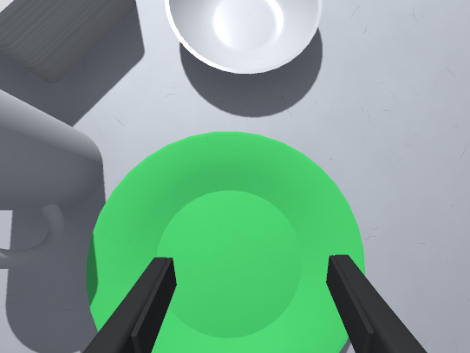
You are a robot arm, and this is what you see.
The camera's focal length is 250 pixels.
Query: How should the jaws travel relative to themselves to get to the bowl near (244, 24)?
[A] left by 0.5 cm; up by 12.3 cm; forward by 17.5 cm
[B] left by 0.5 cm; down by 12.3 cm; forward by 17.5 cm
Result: A
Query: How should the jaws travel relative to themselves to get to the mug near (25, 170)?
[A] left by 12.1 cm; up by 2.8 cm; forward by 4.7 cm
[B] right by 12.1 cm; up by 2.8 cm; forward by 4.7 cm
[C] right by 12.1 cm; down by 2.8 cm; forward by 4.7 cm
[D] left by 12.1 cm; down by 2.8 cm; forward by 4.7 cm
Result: A
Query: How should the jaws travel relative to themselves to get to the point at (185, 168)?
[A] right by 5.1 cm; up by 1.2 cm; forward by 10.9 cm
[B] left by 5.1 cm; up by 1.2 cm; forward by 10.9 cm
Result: B
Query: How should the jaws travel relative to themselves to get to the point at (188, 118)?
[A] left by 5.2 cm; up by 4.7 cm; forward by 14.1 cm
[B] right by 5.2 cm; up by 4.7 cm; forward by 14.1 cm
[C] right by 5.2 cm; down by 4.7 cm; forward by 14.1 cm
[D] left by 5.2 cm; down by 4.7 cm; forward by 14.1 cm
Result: A
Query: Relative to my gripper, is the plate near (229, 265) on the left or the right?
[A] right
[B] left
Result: B
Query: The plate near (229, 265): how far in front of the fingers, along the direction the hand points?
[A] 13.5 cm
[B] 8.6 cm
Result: B
